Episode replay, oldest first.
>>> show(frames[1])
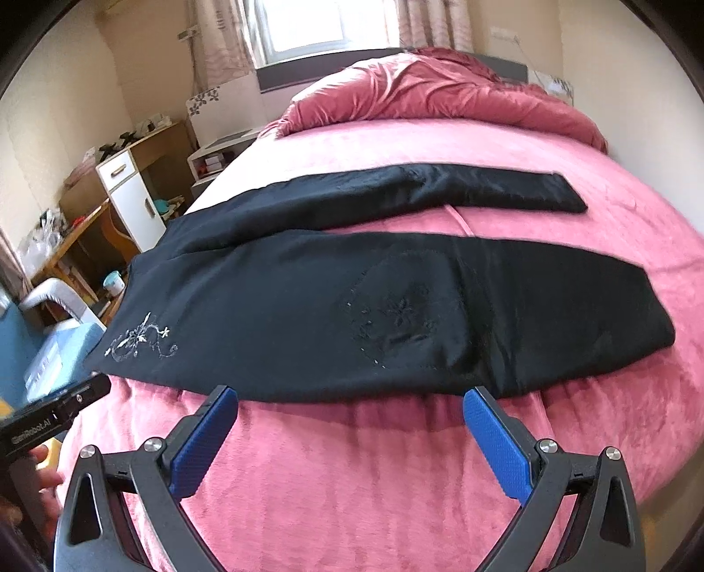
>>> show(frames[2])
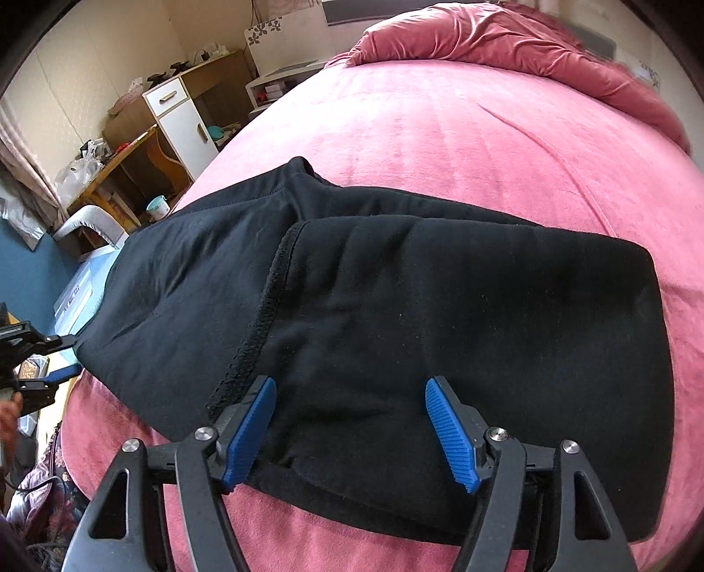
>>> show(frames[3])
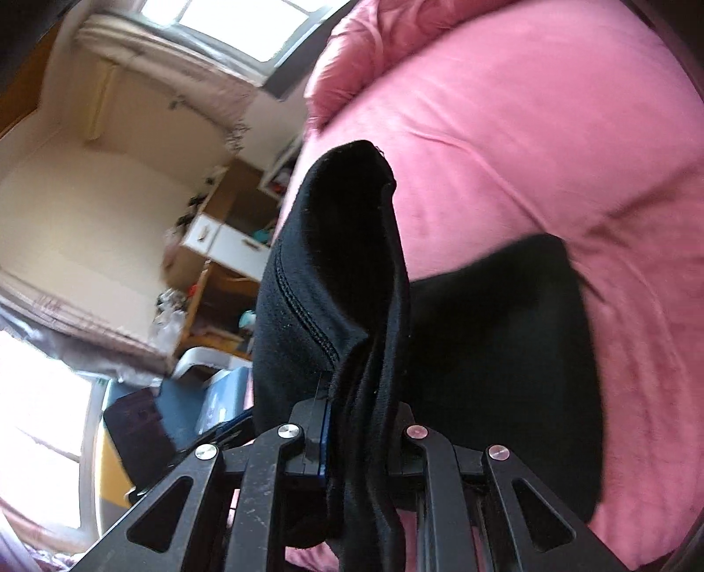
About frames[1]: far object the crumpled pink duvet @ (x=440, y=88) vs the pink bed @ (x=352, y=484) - The crumpled pink duvet
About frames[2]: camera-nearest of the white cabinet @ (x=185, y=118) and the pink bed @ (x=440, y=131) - The pink bed
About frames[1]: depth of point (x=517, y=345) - 19.0 centimetres
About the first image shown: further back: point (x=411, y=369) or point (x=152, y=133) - Point (x=152, y=133)
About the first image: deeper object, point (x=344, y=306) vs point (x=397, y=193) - Point (x=397, y=193)
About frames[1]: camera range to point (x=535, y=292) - 21.9 centimetres
